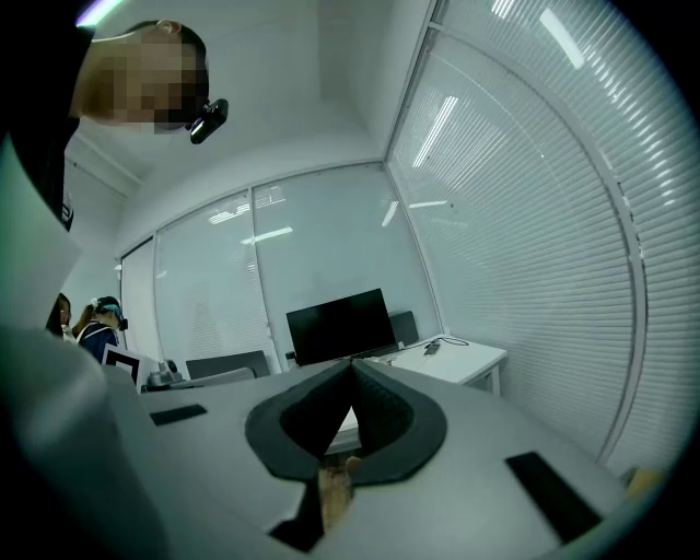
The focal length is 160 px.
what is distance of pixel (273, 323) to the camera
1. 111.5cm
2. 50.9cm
1
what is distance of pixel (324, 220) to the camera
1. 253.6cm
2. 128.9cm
2
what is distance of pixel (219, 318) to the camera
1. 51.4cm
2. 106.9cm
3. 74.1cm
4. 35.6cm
2
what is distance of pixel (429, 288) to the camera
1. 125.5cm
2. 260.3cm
1
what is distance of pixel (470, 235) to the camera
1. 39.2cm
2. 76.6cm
2
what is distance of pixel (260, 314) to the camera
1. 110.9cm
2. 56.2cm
1
